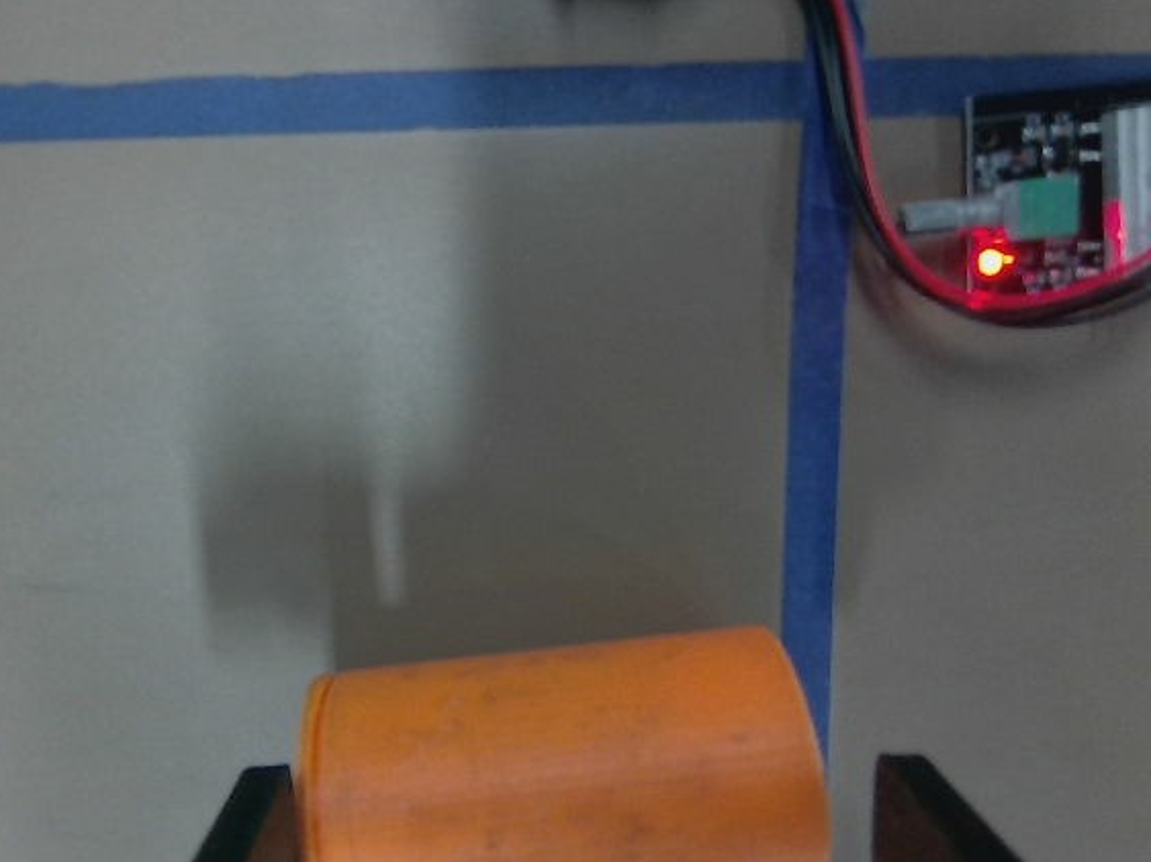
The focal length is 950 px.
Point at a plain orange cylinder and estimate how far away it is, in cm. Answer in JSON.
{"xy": [634, 781], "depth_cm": 14.3}
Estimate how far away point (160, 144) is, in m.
0.164
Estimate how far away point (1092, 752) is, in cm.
19.1
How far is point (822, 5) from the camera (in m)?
0.161
